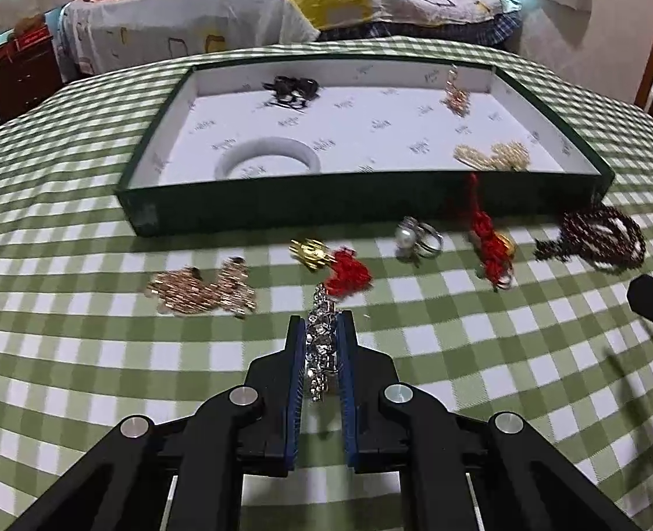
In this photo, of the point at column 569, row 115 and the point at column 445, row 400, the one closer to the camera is the point at column 445, row 400.
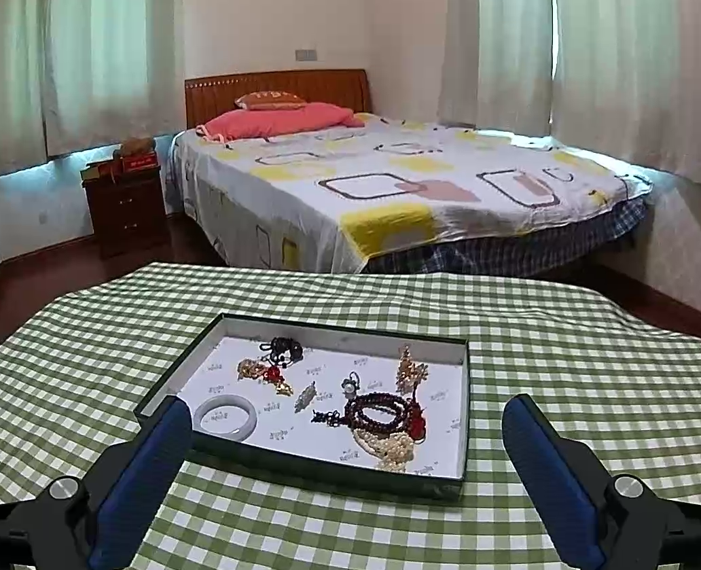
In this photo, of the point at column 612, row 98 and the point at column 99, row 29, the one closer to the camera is the point at column 612, row 98.
